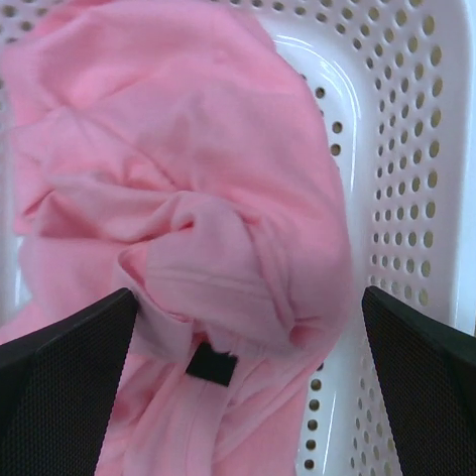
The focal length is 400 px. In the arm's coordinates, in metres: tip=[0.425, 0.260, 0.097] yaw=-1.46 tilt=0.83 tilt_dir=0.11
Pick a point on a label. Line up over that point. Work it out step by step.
Label: at (211, 363)
Where the gripper would land: (249, 289)
Error right in the picture ≈ -0.019 m
Error up in the picture ≈ -0.037 m
Picture right, in the arm's axes = (cos(yaw), sin(yaw)) = (cos(-1.46), sin(-1.46)) = (0.111, -0.994)
Picture up, in the arm's axes = (-sin(yaw), cos(yaw)) = (0.994, 0.111)
Move = error right * picture right + error up * picture up = -0.019 * (0.111, -0.994) + (-0.037) * (0.994, 0.111) = (-0.039, 0.015) m
Goal = tip + move = (0.425, 0.260) + (-0.039, 0.015) = (0.386, 0.275) m
Length of the move = sqrt((-0.039)^2 + 0.015^2) = 0.042 m
Already lined up (within 0.02 m)? 0.042 >= 0.02, so no
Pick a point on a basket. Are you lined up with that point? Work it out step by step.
Basket: at (472, 152)
Where the gripper would land: (249, 289)
Error right in the picture ≈ 0.079 m
Error up in the picture ≈ 0.050 m
Picture right, in the arm's axes = (cos(yaw), sin(yaw)) = (cos(-1.46), sin(-1.46)) = (0.111, -0.994)
Picture up, in the arm's axes = (-sin(yaw), cos(yaw)) = (0.994, 0.111)
Move = error right * picture right + error up * picture up = 0.079 * (0.111, -0.994) + 0.050 * (0.994, 0.111) = (0.058, -0.073) m
Goal = tip + move = (0.425, 0.260) + (0.058, -0.073) = (0.483, 0.187) m
Length of the move = sqrt(0.058^2 + (-0.073)^2) = 0.093 m
Lined up (within 0.02 m)? 0.093 >= 0.02, so no
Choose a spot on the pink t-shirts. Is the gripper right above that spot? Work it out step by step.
Pink t-shirts: at (189, 170)
Where the gripper would land: (249, 289)
Error right in the picture ≈ -0.028 m
Error up in the picture ≈ 0.052 m
Picture right, in the arm's axes = (cos(yaw), sin(yaw)) = (cos(-1.46), sin(-1.46)) = (0.111, -0.994)
Picture up, in the arm's axes = (-sin(yaw), cos(yaw)) = (0.994, 0.111)
Move = error right * picture right + error up * picture up = -0.028 * (0.111, -0.994) + 0.052 * (0.994, 0.111) = (0.049, 0.034) m
Goal = tip + move = (0.425, 0.260) + (0.049, 0.034) = (0.474, 0.294) m
Length of the move = sqrt(0.049^2 + 0.034^2) = 0.060 m
Lined up (within 0.02 m)? 0.060 >= 0.02, so no
